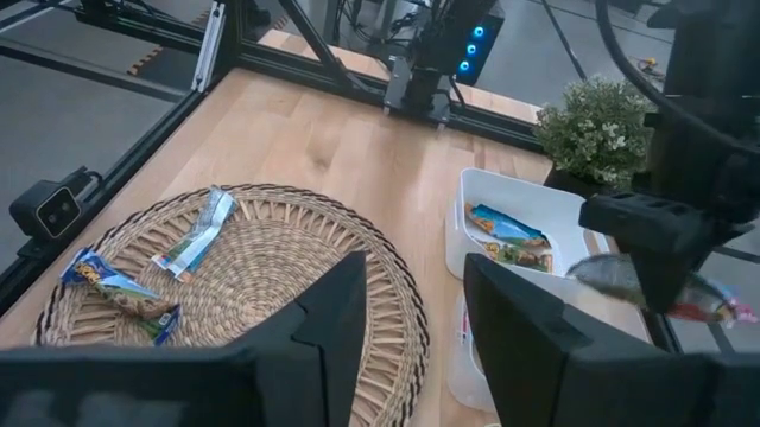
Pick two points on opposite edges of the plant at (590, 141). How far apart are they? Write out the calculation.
Actual size ≈ 13.8 cm
Endpoints: (582, 178), (604, 80)
Apparent size = √((604 − 582)² + (178 − 80)²) = 100 px
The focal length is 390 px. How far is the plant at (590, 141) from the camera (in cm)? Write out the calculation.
Depth = focal length × actual size / apparent size = 390 × 13.8 / 100 = 53.8 cm
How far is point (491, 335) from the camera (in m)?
0.086
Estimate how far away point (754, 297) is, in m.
1.994
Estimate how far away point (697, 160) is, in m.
0.244
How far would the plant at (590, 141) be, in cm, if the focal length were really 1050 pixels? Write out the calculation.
Depth = focal length × actual size / apparent size = 1050 × 13.8 / 100 = 144.9 cm
